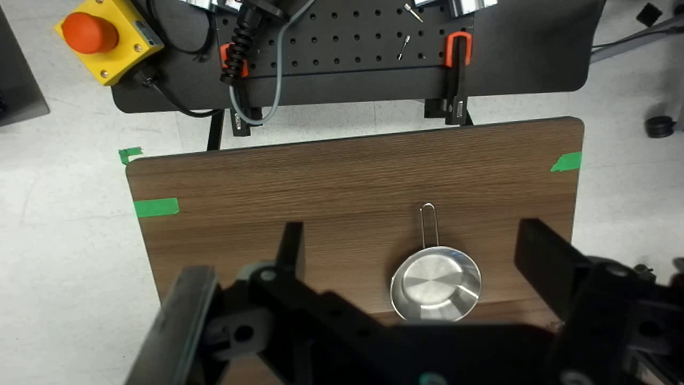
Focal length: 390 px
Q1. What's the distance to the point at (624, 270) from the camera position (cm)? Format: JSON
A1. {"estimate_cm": 11.8}

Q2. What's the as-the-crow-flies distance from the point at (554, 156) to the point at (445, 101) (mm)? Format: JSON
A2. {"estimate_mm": 184}

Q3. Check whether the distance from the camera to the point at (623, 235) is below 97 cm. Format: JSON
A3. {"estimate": false}

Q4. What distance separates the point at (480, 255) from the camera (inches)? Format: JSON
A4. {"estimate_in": 23.7}

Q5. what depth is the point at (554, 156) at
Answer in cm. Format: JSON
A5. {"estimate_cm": 55.4}

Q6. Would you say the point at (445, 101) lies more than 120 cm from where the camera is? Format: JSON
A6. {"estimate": false}

